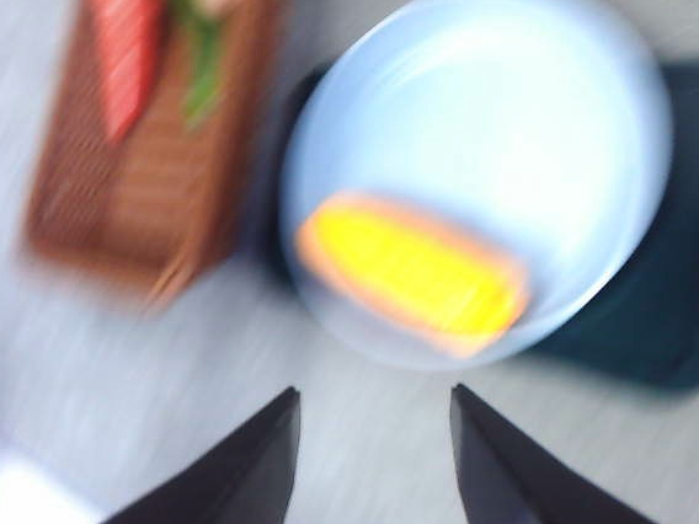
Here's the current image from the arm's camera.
Tell me which of point [458, 194] and the basket seen at [143, 174] sits nearer to the lens. point [458, 194]
Measure the straight-line distance from point [692, 160] to the basket seen at [143, 174]. Answer in inches. Just the number. 14.9
How far are point [458, 194] and point [385, 172] from each other (inches)? Just the number. 2.0
Does point [692, 160] lie beyond 20 inches of the camera? Return a boolean. False
Estimate the extra distance from the camera to point [16, 74] compared with point [295, 330]. Answer in inches. Just the number. 10.1
Checking: how far is point [7, 212] from my camera right now (inches)? Just the number. 22.6
Find the real distance, not the image one, between point [7, 212] and point [49, 254]. Answer in inches. Just the number. 8.5
